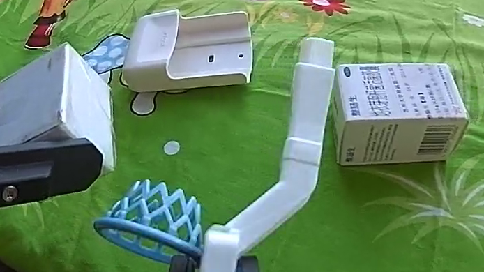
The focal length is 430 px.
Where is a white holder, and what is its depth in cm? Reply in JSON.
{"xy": [168, 54], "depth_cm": 26.7}
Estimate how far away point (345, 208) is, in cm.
21.8
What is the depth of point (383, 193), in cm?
21.9
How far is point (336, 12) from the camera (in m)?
0.307
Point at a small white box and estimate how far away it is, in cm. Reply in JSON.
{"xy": [392, 113], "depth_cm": 20.0}
